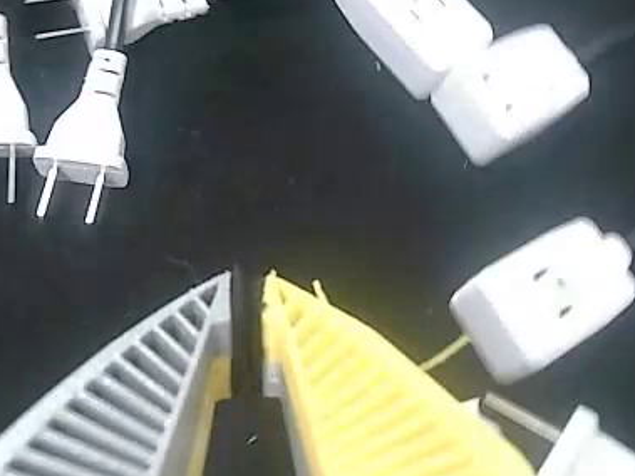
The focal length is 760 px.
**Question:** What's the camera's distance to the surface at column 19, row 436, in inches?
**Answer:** 3.4

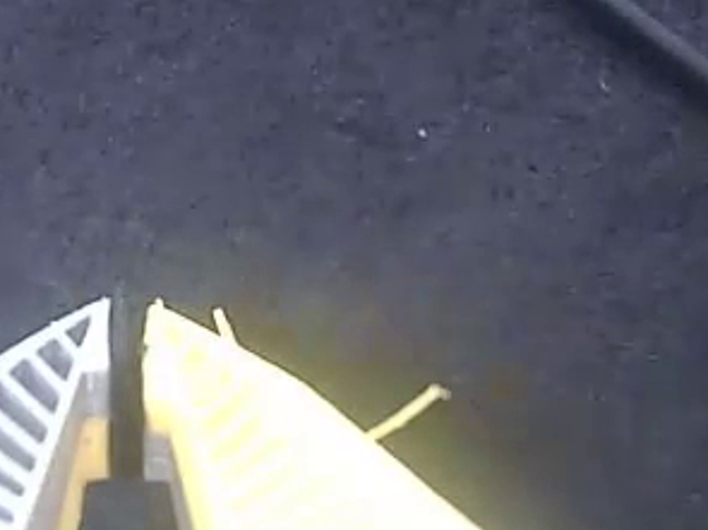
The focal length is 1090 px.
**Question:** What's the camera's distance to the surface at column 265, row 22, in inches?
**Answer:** 5.1

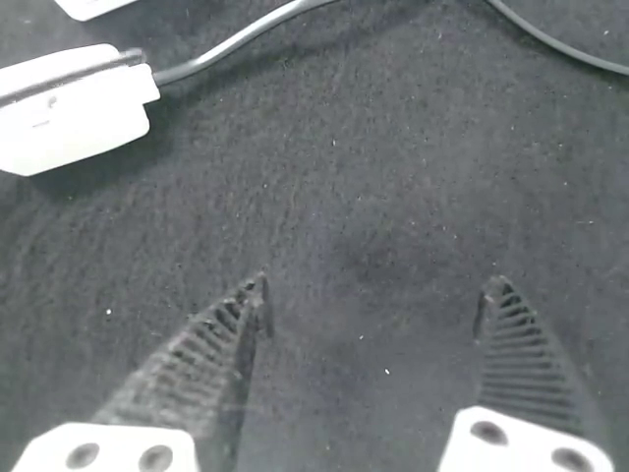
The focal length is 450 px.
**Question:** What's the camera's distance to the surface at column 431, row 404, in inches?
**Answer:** 6.5

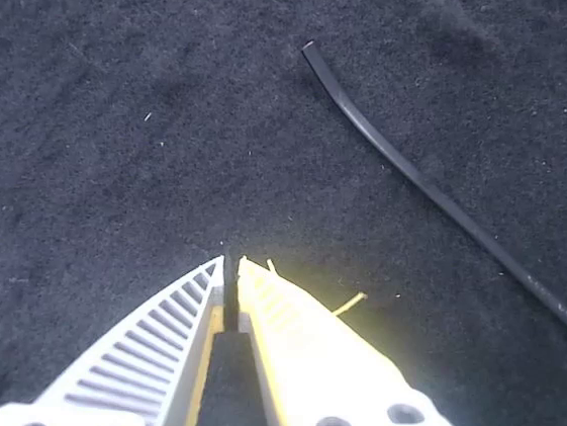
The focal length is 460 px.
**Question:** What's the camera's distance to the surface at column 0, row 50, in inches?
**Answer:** 5.7

